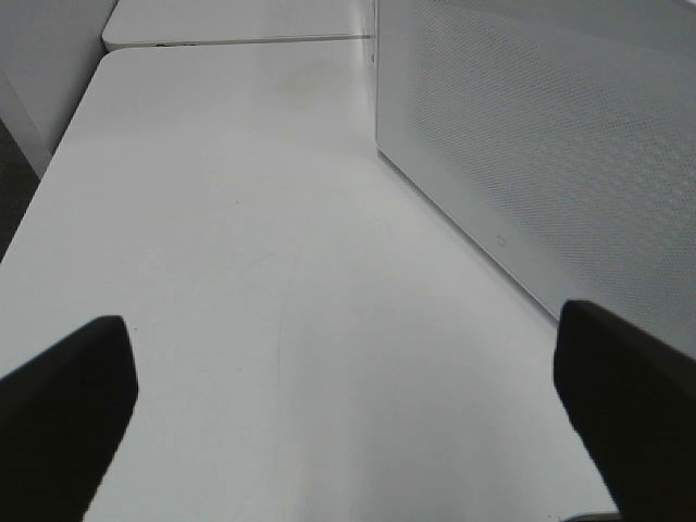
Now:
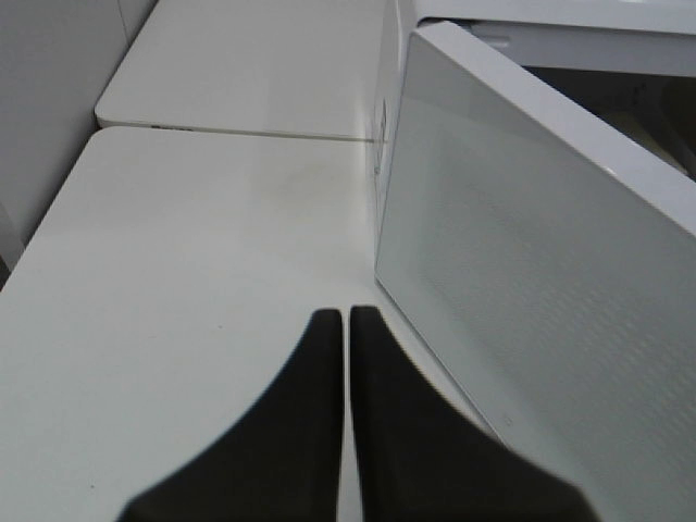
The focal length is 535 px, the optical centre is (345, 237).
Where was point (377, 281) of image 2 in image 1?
[380, 152]
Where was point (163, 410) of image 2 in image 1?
[191, 269]
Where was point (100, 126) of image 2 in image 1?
[108, 50]
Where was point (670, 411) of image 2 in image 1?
[634, 166]
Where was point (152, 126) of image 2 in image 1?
[157, 45]
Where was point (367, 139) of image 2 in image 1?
[363, 35]
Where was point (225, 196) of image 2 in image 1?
[231, 97]
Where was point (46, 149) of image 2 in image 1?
[60, 68]
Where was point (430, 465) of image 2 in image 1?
on the gripper
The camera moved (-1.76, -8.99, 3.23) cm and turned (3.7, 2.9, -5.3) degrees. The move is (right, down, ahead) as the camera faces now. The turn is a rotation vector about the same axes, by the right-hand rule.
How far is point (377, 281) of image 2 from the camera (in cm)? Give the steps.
Same point in image 1: (380, 152)
Lens distortion: small
Corrected for the turn = (380, 152) rotated by (-3.7, -2.9, 5.3) degrees = (359, 190)
Parallax in y = 190 - 281 = -91 px
Pixels from centre = 190 - 237 = -47 px
Depth = (focal length * move down - pixels from centre * move ahead) / parallax = (535 * (-8.99) - (-47) * 3.23) / (-91) = (-4809.65 - (-151.81)) / (-91) = -4657.84 / (-91) = 51.2 cm
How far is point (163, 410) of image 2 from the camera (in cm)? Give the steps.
Same point in image 1: (191, 269)
Lens distortion: small
Corrected for the turn = (191, 269) rotated by (-3.7, -2.9, 5.3) degrees = (156, 289)
Parallax in y = 289 - 410 = -121 px
Pixels from centre = 289 - 237 = 52 px
Depth = (focal length * move down - pixels from centre * move ahead) / parallax = (535 * (-8.99) - 52 * 3.23) / (-121) = (-4809.65 - 167.96) / (-121) = -4977.61 / (-121) = 41.1 cm
